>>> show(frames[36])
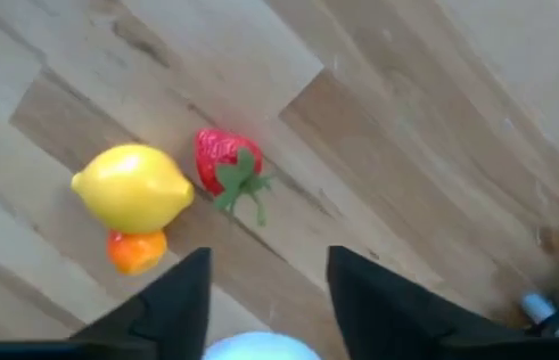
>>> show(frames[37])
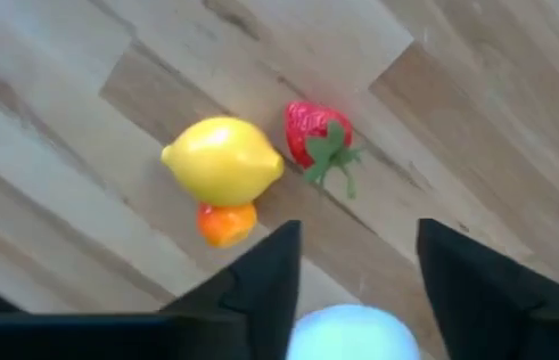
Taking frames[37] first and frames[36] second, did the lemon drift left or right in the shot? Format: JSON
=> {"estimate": "left"}
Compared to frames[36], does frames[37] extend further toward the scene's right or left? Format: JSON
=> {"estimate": "left"}
